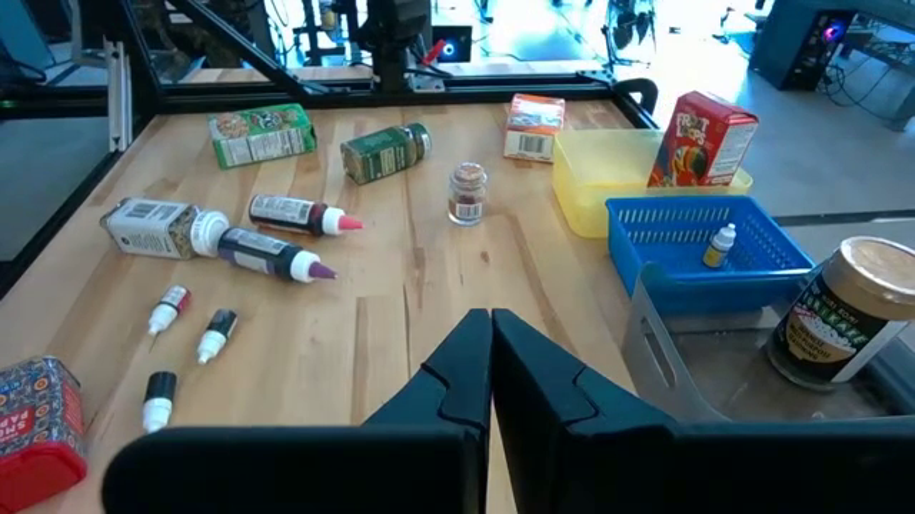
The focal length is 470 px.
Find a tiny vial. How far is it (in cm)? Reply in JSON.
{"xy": [468, 177], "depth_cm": 48.2}
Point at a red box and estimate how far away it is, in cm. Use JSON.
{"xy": [712, 127], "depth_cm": 45.4}
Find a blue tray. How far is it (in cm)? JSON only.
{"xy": [665, 227], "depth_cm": 47.1}
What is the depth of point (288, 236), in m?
0.49
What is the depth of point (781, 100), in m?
2.86
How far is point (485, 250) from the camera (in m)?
0.48
